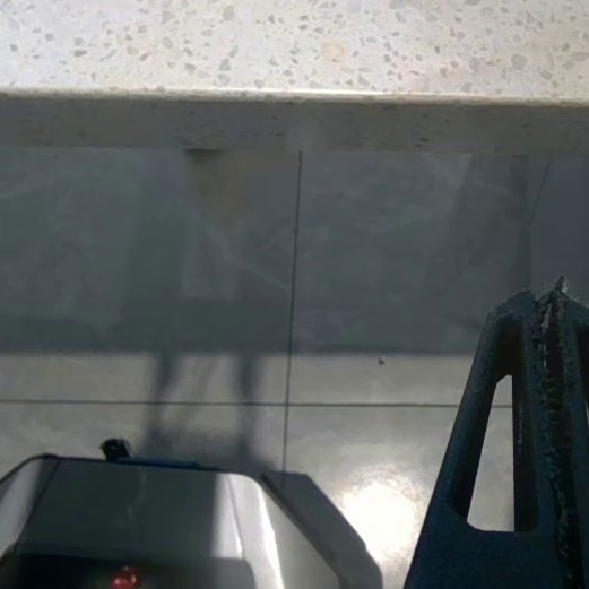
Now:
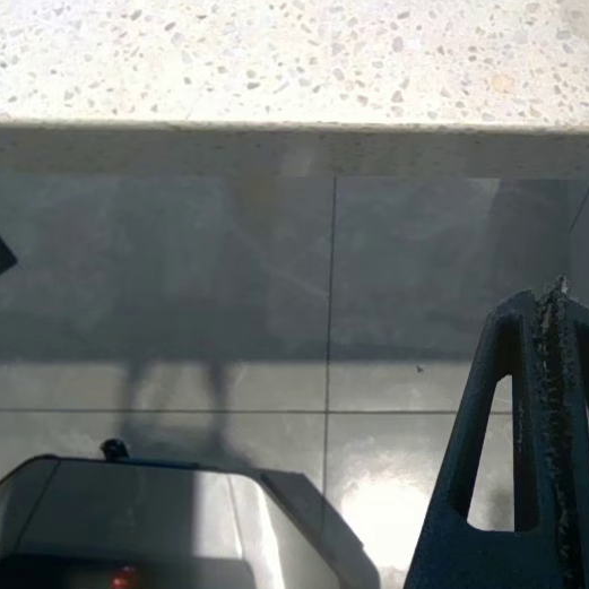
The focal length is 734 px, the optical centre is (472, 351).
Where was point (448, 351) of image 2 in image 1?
[409, 343]
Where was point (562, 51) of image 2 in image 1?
[394, 20]
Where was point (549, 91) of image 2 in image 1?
[380, 59]
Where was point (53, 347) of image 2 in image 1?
[14, 338]
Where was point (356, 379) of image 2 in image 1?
[317, 371]
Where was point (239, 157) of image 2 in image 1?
[76, 127]
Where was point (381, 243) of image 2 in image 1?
[344, 236]
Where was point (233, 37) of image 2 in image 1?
[61, 5]
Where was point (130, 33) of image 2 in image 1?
out of view
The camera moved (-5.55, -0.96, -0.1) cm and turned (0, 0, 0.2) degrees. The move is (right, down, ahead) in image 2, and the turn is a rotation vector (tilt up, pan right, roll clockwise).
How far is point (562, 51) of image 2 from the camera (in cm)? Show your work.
In image 1: (394, 20)
Lens distortion: small
Without the rotation = (394, 20) rotated by (0, 0, -0.2) degrees = (393, 20)
Parallax in x = 393 - 562 = -169 px
Pixels from centre = 393 - 472 = -79 px
Depth = (focal length * move right - pixels from centre * move ahead) / parallax = (734 * (-5.55) - (-79) * (-0.1)) / (-169) = (-4073.7 - 7.9) / (-169) = -4081.6 / (-169) = 24.2 cm
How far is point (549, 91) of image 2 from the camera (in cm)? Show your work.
In image 1: (380, 59)
Lens distortion: small
Without the rotation = (380, 59) rotated by (0, 0, -0.2) degrees = (379, 59)
Parallax in x = 379 - 549 = -170 px
Pixels from centre = 379 - 472 = -93 px
Depth = (focal length * move right - pixels from centre * move ahead) / parallax = (734 * (-5.55) - (-93) * (-0.1)) / (-170) = (-4073.7 - 9.3) / (-170) = -4083 / (-170) = 24.0 cm
